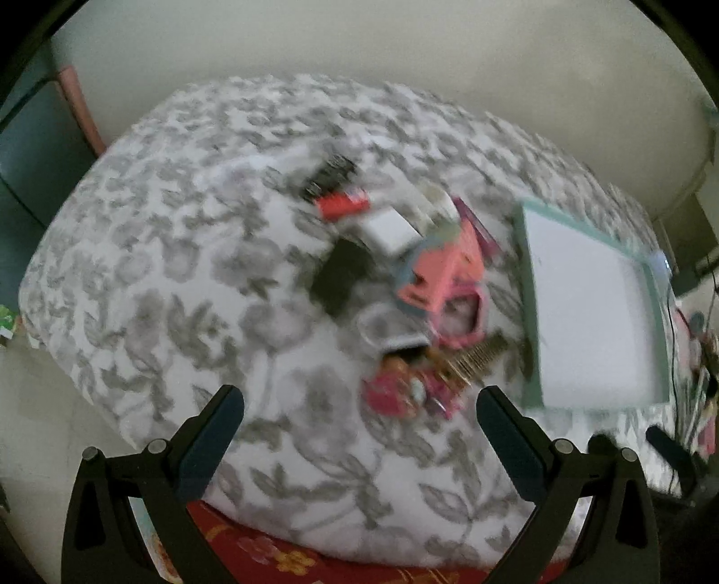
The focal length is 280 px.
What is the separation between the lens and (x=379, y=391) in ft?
0.63

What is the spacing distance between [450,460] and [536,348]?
5.00 inches

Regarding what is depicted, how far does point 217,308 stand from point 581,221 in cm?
48.3

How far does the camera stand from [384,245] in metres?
0.24

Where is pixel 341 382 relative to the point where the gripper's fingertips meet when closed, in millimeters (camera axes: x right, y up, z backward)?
(-14, -26, -93)

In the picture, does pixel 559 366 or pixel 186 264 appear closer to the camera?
pixel 559 366

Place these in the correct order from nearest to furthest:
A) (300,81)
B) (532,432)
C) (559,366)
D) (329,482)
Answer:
1. (532,432)
2. (329,482)
3. (559,366)
4. (300,81)

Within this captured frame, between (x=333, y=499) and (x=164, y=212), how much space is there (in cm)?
38.9

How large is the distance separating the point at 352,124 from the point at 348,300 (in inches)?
11.24

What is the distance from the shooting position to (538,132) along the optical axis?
0.37m

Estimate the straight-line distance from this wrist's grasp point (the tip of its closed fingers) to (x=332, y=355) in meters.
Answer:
0.10

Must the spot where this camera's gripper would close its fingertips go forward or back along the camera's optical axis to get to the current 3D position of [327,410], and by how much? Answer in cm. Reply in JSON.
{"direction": "forward", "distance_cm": 8.4}

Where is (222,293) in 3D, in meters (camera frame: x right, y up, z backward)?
(-0.134, 0.016, -0.250)

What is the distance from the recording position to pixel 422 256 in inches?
8.85

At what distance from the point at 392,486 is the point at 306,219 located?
0.883 feet

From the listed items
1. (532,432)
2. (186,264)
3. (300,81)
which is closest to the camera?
(532,432)

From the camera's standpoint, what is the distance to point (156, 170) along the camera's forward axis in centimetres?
32.7

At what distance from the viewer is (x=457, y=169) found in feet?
1.01

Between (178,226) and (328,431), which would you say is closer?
(328,431)

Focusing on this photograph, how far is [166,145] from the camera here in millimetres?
354

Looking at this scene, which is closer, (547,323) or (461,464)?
(461,464)

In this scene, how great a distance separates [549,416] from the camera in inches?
8.16

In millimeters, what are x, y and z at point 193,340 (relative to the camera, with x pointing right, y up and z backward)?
(-159, -30, -233)

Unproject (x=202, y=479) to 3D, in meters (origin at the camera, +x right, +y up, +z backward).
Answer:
(-0.049, -0.054, -0.065)

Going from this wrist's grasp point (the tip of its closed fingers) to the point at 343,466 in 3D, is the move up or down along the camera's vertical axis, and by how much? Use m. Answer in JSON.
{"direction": "down", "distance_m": 0.093}

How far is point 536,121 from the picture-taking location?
15.21 inches

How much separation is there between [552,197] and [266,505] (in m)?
0.50
